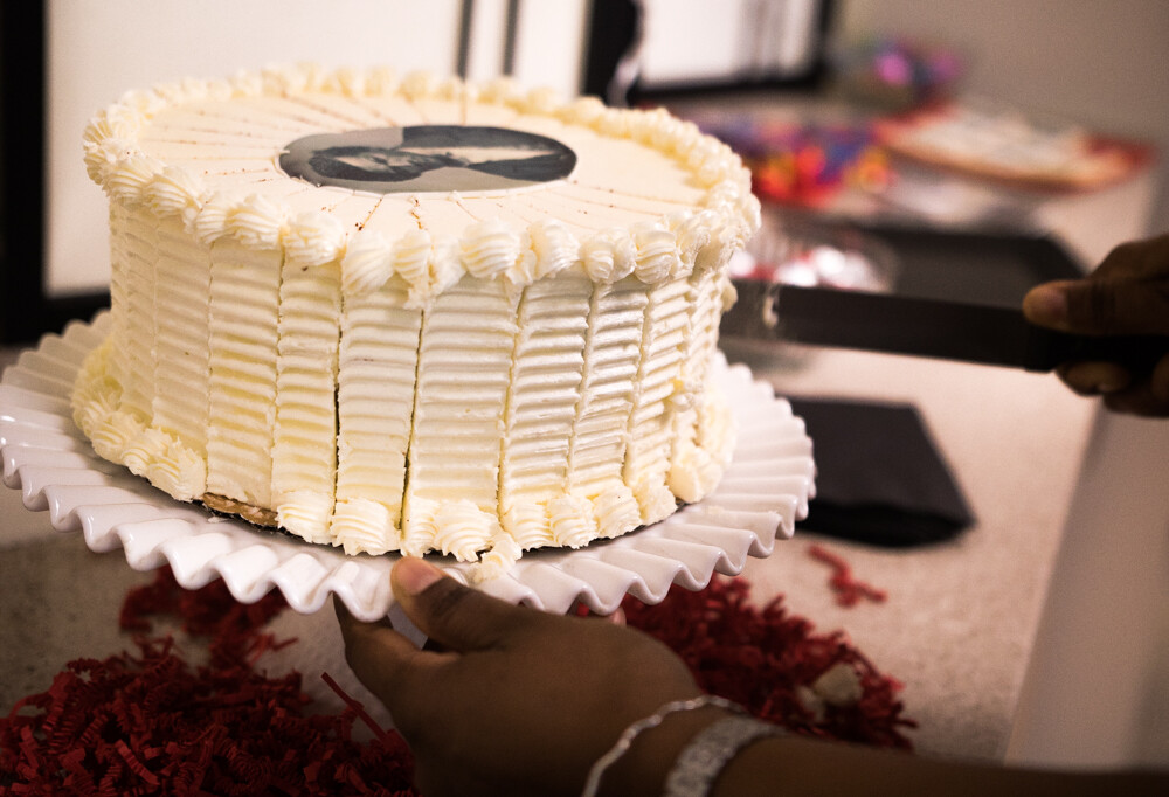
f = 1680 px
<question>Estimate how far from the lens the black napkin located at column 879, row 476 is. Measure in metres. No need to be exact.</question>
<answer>Approximately 0.94m.</answer>
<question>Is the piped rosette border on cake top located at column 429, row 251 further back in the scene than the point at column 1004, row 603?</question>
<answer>no</answer>
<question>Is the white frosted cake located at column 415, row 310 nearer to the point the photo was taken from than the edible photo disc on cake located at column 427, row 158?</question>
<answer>yes</answer>
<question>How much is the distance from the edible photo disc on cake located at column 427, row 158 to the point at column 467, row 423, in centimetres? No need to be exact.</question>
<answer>Around 13cm.</answer>
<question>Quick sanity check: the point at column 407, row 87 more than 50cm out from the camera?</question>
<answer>yes</answer>
